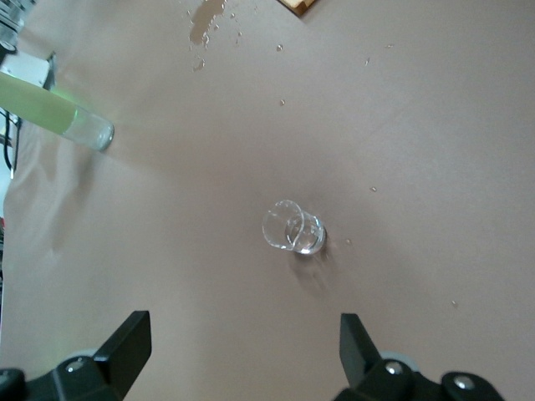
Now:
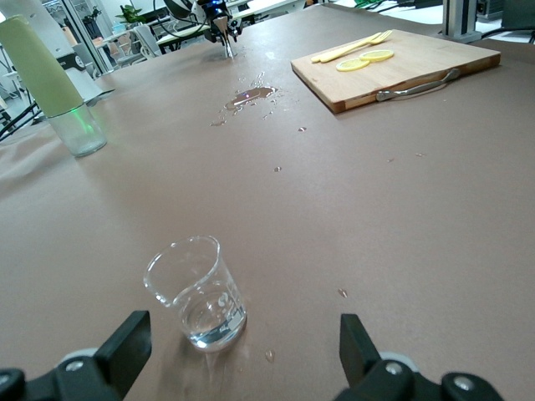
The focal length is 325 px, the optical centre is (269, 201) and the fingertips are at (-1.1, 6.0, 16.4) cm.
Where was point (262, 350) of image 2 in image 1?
[342, 240]
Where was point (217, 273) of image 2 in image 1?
[306, 219]
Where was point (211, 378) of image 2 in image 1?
[323, 265]
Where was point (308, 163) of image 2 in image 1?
[303, 87]
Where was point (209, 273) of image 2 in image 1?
[303, 222]
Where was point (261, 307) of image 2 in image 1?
[328, 217]
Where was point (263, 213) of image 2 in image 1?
[293, 149]
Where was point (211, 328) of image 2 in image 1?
[312, 244]
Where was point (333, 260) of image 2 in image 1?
[358, 168]
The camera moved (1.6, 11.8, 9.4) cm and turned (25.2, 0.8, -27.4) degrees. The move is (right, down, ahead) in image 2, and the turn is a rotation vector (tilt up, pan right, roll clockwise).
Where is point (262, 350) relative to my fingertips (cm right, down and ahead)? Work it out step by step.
Match in image 1: (342, 240)
Lens distortion: small
Without the rotation = (342, 240) rotated by (-25.2, -0.8, 27.4) degrees = (282, 435)
Disparity in y = 435 - 350 = 85 px
Pixels from centre = 435 - 201 = 234 px
Depth = (focal length * move down - pixels from centre * move ahead) / disparity = (325 * 11.8 - 234 * 9.4) / 85 = (3835 - 2199.6) / 85 = 1635.4 / 85 = 19.2 cm
Right of the camera = (x - centre x) * depth / focal length = (262 - 269) * 19.2 / 325 = -0.4 cm
Down from the camera = (y - centre y) * depth / focal length = (350 - 201) * 19.2 / 325 = 8.8 cm
From the fingertips = (right, down, depth) - fingertips = (-0.4, 8.8, 19.2) - (-1.1, 6.0, 16.4) = (0.7, 2.8, 2.8) cm
Would the fingertips close on that exact spot? no
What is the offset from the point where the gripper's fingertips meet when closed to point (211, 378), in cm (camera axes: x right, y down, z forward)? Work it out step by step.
Match in image 1: (323, 265)
Lens distortion: small
Without the rotation = (323, 265) rotated by (-25.2, -0.8, 27.4) degrees = (247, 457)
Disparity in y = 457 - 378 = 79 px
Pixels from centre = 457 - 201 = 256 px
Depth = (focal length * move down - pixels from centre * move ahead) / disparity = (325 * 11.8 - 256 * 9.4) / 79 = (3835 - 2406.4) / 79 = 1428.6 / 79 = 18.1 cm
Right of the camera = (x - centre x) * depth / focal length = (211 - 269) * 18.1 / 325 = -3.2 cm
Down from the camera = (y - centre y) * depth / focal length = (378 - 201) * 18.1 / 325 = 9.9 cm
From the fingertips = (right, down, depth) - fingertips = (-3.2, 9.9, 18.1) - (-1.1, 6.0, 16.4) = (-2.1, 3.9, 1.7) cm
Would the fingertips close on that exact spot? no
